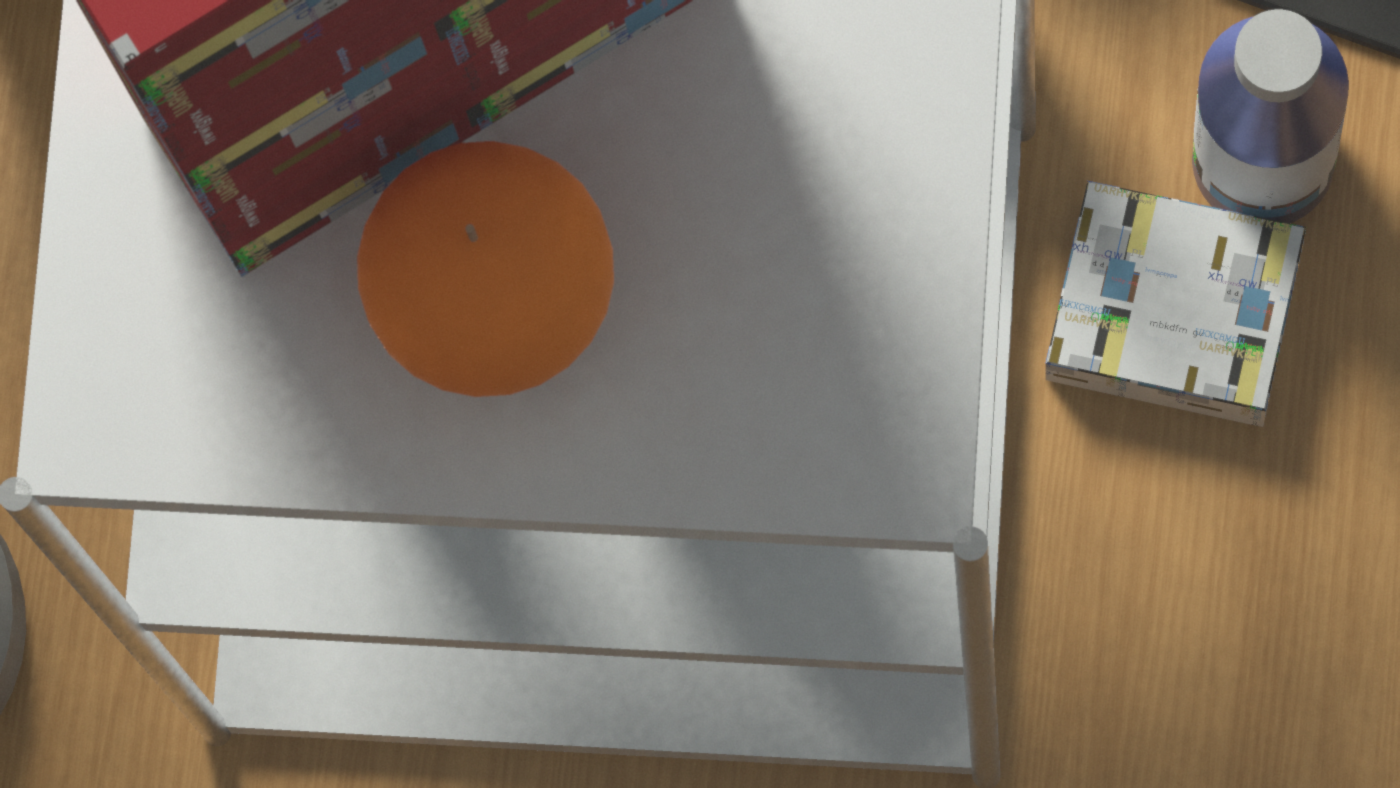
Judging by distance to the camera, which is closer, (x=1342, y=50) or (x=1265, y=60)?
(x=1265, y=60)

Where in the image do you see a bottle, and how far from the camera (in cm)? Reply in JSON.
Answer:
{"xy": [1269, 117], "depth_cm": 191.0}

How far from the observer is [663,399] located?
160.1 cm

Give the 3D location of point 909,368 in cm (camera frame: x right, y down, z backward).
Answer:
(6.2, -0.8, -159.9)

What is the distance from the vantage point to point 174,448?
5.272 ft

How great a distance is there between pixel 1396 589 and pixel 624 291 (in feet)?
1.559

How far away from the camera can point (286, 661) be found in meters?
1.987

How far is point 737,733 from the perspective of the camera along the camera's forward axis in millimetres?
1970

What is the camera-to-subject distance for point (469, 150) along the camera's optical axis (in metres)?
1.564

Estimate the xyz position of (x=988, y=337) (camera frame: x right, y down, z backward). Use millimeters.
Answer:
(96, -19, -1800)

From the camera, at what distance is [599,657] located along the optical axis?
1980 millimetres

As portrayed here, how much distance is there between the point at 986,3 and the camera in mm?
1624

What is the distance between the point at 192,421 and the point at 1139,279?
49.4 cm

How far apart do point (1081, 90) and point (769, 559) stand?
0.323 m

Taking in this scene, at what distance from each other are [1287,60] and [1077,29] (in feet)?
0.538

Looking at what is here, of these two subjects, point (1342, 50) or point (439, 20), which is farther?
point (1342, 50)

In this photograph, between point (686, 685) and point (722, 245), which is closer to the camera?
point (722, 245)

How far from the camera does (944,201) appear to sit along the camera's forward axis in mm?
1610
